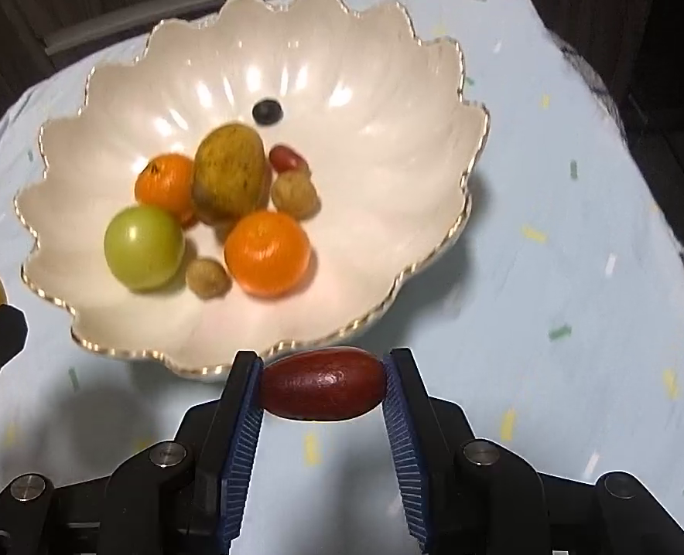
Query: Camera distance of point [152, 104]? No need to be exact.
Result: 0.32 m
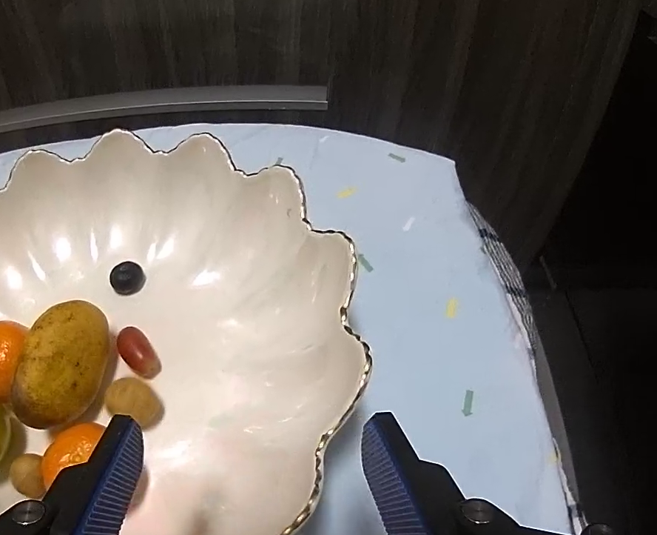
Query: Camera distance of point [148, 329]? No need to be exact.
Result: 0.25 m
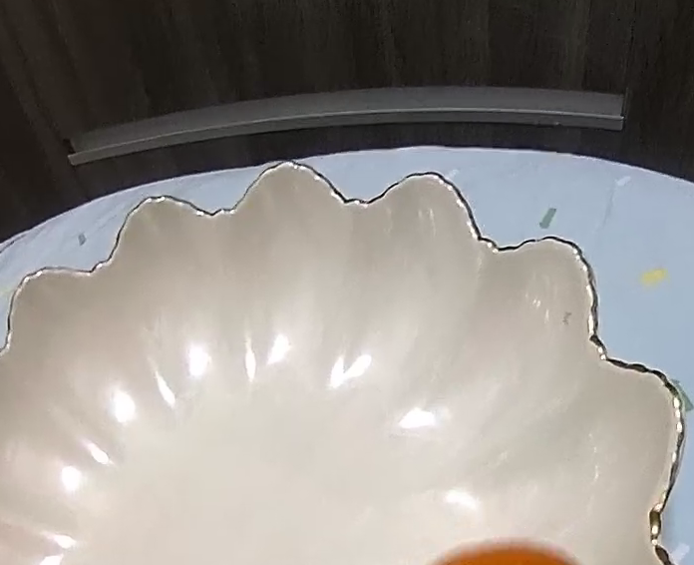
Query: Camera distance of point [141, 485]? No need to be exact.
Result: 0.24 m
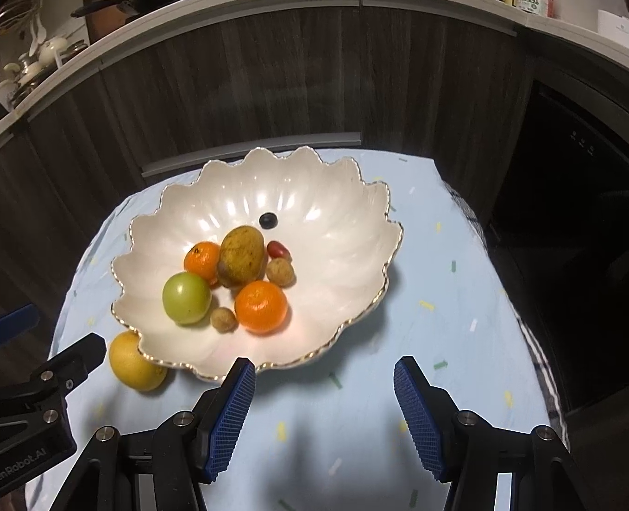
Query: Camera distance of point [225, 253]? No need to be exact.
Result: 0.25 m
